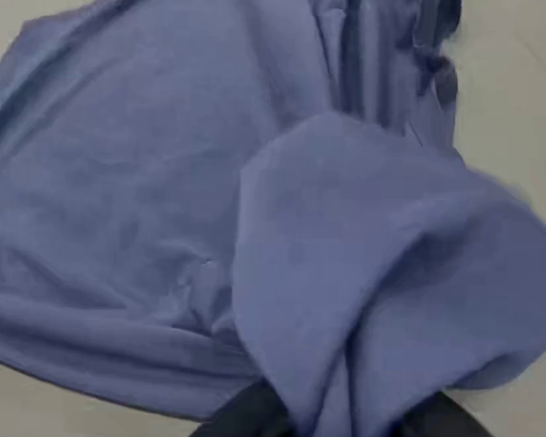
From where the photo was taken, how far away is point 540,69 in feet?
0.642

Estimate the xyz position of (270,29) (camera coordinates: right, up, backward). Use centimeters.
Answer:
(-0.6, 14.3, -26.5)

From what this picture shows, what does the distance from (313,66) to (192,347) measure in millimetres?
182

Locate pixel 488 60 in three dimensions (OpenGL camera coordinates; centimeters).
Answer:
(14.2, 10.7, -21.1)

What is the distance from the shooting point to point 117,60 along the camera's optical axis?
12.46 inches

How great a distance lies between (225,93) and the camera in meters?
0.245

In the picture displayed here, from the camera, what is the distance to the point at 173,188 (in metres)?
0.220

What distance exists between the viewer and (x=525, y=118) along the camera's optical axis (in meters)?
0.182

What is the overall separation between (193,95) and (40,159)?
0.478 feet

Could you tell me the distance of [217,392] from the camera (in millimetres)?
135

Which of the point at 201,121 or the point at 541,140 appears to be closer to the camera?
the point at 541,140

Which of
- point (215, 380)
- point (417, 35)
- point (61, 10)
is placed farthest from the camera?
point (61, 10)

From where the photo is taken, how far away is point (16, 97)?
1.108 ft

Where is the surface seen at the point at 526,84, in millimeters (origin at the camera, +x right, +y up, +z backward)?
(160, 86, -193)

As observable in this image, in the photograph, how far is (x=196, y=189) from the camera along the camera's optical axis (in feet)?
0.707

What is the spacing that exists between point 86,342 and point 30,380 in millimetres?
57

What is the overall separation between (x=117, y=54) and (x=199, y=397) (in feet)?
1.030

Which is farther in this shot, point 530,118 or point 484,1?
point 484,1

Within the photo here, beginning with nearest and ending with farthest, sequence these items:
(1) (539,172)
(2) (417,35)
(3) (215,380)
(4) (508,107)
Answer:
(3) (215,380) → (1) (539,172) → (4) (508,107) → (2) (417,35)

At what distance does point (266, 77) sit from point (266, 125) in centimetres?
4.4

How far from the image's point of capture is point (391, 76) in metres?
0.213

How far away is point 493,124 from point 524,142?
0.83 inches

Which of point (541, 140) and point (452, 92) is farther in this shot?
point (452, 92)
